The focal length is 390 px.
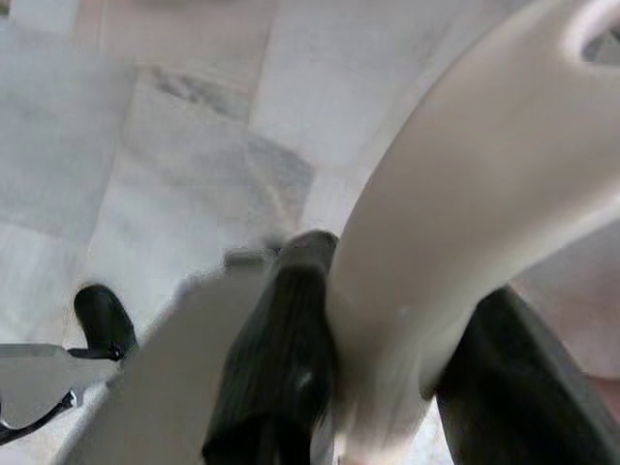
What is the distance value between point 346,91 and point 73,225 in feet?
1.654

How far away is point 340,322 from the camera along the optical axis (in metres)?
0.061

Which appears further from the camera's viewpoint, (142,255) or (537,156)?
(142,255)

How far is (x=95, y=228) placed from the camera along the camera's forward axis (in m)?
0.648

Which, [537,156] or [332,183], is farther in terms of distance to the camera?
[332,183]

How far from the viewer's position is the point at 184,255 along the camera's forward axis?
0.653 meters

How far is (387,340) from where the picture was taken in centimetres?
5.9

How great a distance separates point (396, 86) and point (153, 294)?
0.534 metres

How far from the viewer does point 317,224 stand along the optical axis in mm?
656

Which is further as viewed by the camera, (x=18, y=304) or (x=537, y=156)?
(x=18, y=304)

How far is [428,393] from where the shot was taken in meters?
0.072

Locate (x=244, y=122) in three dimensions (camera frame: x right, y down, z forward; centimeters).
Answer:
(-10.3, -17.6, 64.4)

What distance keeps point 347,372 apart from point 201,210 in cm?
61.6

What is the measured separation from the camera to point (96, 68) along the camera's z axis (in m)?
0.639

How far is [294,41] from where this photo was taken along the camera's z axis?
25.15 inches

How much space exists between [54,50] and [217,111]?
283mm

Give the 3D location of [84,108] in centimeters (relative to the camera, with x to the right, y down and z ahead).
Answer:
(-36.5, -19.9, 64.1)

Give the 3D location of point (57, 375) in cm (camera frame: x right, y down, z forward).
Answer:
(-28.1, 16.5, 44.1)

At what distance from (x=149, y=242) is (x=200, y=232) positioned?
8.5 cm

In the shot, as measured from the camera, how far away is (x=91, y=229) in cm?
64.8

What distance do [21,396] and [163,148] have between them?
15.55 inches
